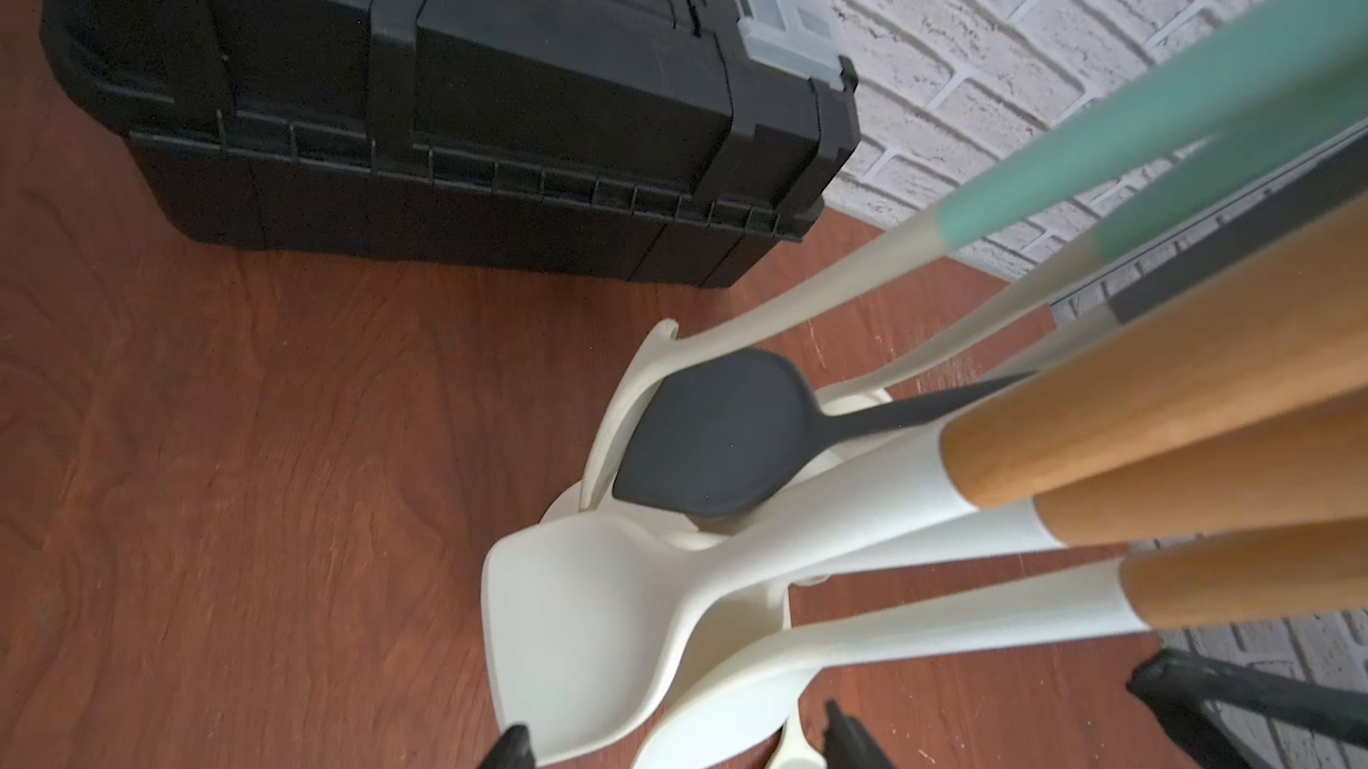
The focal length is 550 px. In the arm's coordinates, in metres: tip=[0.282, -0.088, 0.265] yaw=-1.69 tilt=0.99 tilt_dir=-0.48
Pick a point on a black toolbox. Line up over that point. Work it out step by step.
Black toolbox: pixel (444, 97)
Spot straight below the gripper: (470, 713)
Gap right in the picture ~ -0.069 m
Gap up in the picture ~ 0.250 m
Picture right, in the arm's axes = (cos(yaw), sin(yaw)) = (cos(-1.69), sin(-1.69)) = (-0.119, -0.993)
Picture up, in the arm's axes = (-sin(yaw), cos(yaw)) = (0.993, -0.119)
Move = gap right * picture right + gap up * picture up = -0.069 * (-0.119, -0.993) + 0.250 * (0.993, -0.119) = (0.256, 0.039) m
Target = tip + move = (0.282, -0.088) + (0.256, 0.039) = (0.538, -0.049) m
Length of the move = sqrt(0.256**2 + 0.039**2) = 0.259 m
Lined up already (within 0.02 m)? 0.259 >= 0.02, so no
